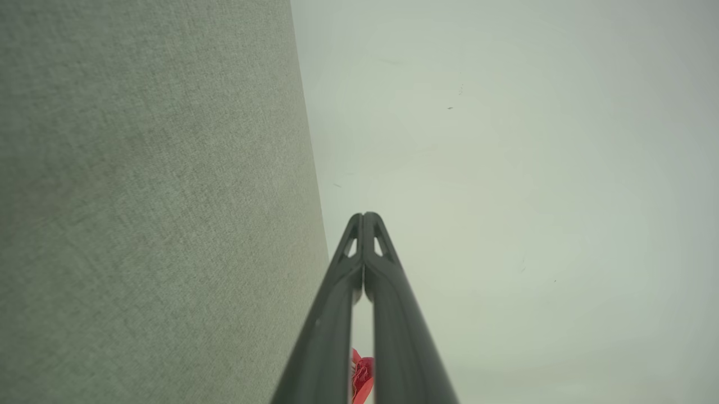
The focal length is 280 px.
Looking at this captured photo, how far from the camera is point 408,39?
417 millimetres

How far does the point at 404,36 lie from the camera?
0.416 meters
